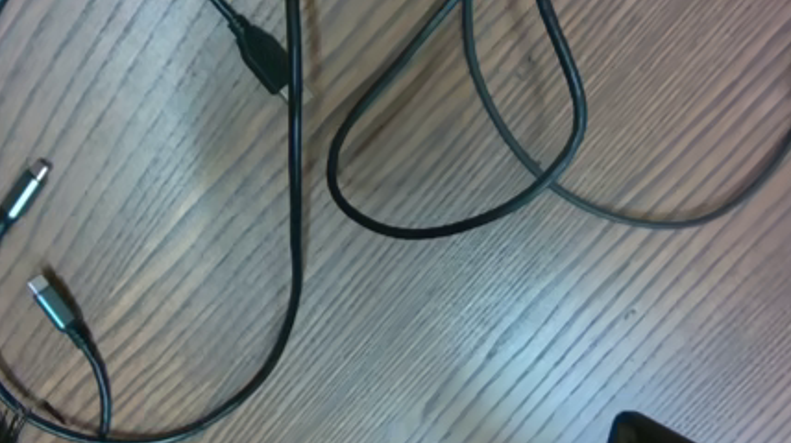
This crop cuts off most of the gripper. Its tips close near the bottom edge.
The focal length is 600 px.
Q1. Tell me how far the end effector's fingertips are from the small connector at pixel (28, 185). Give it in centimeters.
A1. 22.7 centimetres

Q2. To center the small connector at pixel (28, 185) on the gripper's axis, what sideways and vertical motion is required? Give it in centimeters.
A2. left: 13.3 centimetres and down: 2.8 centimetres

